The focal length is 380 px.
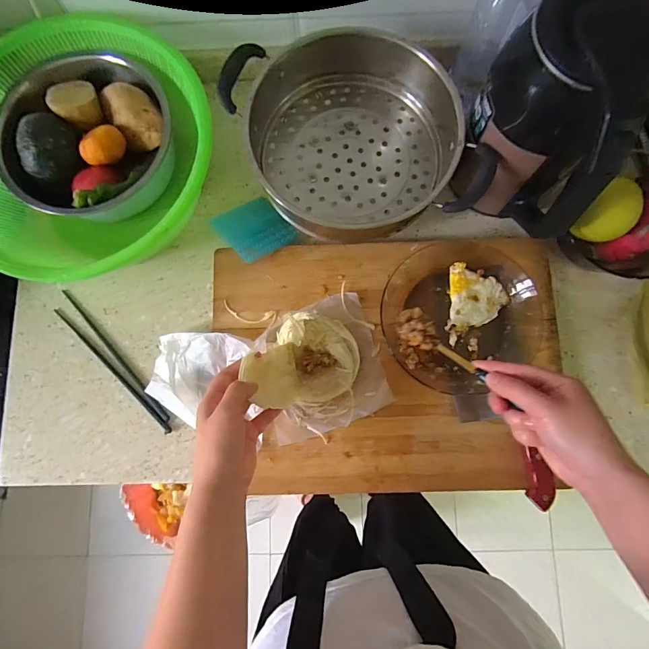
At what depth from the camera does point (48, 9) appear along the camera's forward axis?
0.483 metres

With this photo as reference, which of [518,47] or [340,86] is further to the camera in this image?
[340,86]

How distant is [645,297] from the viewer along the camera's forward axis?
0.504 meters

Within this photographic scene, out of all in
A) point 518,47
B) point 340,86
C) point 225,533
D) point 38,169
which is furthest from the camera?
point 340,86

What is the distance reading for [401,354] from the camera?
1.522ft

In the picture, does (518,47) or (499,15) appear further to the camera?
(499,15)

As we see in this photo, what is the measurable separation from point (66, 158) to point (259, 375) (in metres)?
0.374

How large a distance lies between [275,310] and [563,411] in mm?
338

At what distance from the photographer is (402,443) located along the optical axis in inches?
18.87

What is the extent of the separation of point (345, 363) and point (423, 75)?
0.426 m

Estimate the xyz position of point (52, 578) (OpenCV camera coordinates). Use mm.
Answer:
(-975, 910, 1378)

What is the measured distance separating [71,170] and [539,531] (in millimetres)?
1493

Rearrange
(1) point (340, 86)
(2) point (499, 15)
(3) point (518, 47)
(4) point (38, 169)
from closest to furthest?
(3) point (518, 47) < (2) point (499, 15) < (4) point (38, 169) < (1) point (340, 86)

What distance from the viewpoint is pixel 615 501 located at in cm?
29.4

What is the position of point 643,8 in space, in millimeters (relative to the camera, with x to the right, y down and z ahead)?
(287, -284, 346)

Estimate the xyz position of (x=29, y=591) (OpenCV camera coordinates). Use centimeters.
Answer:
(-100.7, 91.0, 131.3)

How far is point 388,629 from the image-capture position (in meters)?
0.355

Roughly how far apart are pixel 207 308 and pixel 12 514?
1354mm

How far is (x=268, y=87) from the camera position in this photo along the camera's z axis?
48.3 cm

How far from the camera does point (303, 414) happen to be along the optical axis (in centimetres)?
48.7

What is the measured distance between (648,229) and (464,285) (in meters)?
0.225

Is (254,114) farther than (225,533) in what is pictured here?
Yes

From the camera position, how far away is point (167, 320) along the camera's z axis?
1.750ft
